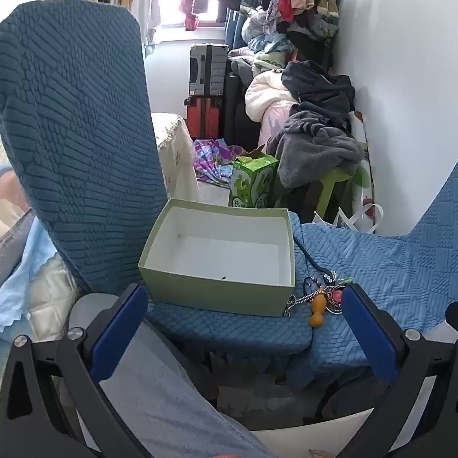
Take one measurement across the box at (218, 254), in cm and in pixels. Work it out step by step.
True span ≈ 19.7 cm
Edge pixels: (213, 310), (223, 206)
Span in pixels = √((223 − 213)² + (310 − 206)²) = 104 px
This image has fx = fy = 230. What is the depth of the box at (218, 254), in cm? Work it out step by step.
Distance = focal length × true span / span in pixels = 230 × 19.7 / 104 = 43.6 cm
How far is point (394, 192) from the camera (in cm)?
76.8
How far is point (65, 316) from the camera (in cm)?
23.3
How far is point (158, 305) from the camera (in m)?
0.380
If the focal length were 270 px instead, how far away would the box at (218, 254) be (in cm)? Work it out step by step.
Distance = focal length × true span / span in pixels = 270 × 19.7 / 104 = 51.1 cm
